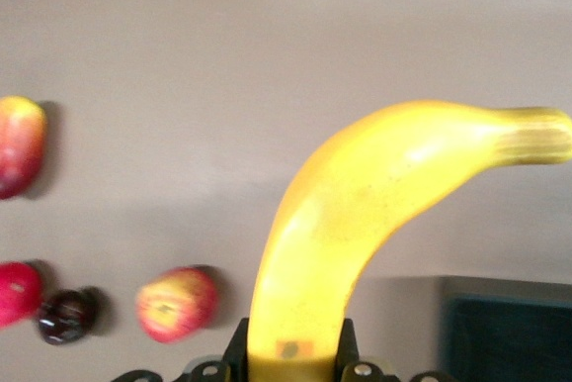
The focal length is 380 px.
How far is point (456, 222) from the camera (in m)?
0.37
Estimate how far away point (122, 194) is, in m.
0.44
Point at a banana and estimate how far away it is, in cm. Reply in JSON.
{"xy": [391, 164], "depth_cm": 12.1}
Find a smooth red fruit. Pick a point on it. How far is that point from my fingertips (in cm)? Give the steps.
Where the fingertips would meet: pixel (295, 353), depth ~ 16.4 cm
Smooth red fruit: pixel (21, 282), depth ~ 42.9 cm
Ahead = object depth - fingertip depth = 42.9 - 16.4 = 26.5 cm
Right of the fingertips ~ -32.7 cm
Down from the fingertips ~ 2.2 cm
Total distance = sqrt(ahead**2 + right**2 + down**2) = sqrt(26.5**2 + (-32.7)**2 + 2.2**2) = 42.1 cm
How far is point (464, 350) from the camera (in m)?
0.38
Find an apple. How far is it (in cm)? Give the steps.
Pixel: (176, 305)
Edges: (161, 275), (193, 331)
Apparent size = sqrt((193 - 161)**2 + (331 - 275)**2) = 64 px
True size ~ 6.5 cm
Depth = focal length * true size / apparent size = 380 * 6.5 / 64 = 38.6 cm
